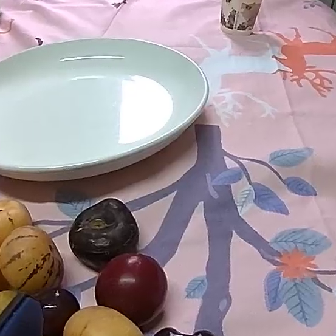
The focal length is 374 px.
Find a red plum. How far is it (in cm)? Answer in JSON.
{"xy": [132, 290], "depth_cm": 18.4}
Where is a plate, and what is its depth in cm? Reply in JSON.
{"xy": [79, 107], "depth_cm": 35.8}
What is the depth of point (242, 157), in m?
0.313
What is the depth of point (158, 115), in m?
0.352
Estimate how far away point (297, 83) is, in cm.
42.2
